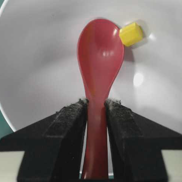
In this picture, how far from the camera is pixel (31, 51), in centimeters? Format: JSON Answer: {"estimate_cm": 19.5}
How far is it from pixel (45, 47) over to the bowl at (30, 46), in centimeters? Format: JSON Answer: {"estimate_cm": 1.3}
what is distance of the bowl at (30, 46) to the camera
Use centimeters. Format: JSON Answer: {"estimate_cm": 19.3}
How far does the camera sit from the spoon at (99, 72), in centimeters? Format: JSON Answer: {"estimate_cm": 17.2}
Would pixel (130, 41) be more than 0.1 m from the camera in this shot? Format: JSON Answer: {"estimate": true}
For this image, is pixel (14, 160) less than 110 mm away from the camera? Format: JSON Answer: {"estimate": true}
